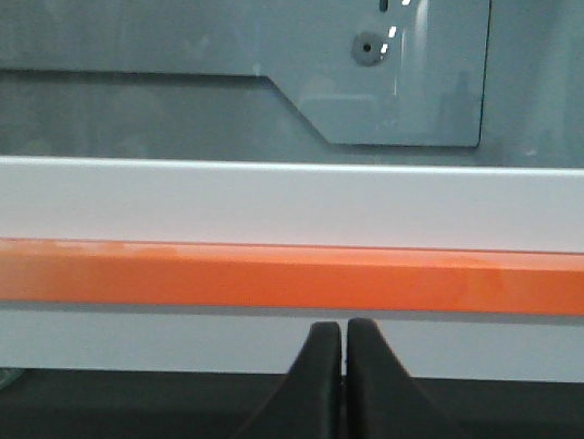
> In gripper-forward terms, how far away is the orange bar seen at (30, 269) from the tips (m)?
Roughly 0.111 m.
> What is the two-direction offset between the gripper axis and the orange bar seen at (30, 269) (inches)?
It's 5.1 in to the left and 1.2 in down in the gripper's frame.
